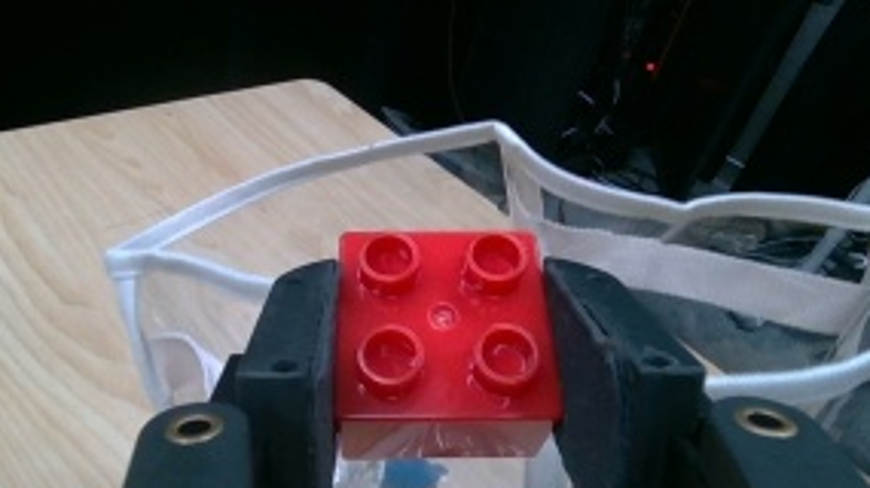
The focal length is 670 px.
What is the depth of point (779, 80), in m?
1.844
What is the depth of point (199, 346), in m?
0.263
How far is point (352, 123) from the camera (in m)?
0.665
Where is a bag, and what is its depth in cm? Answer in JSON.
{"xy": [535, 202], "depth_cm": 29.8}
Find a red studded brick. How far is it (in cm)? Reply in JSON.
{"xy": [441, 346], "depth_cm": 9.7}
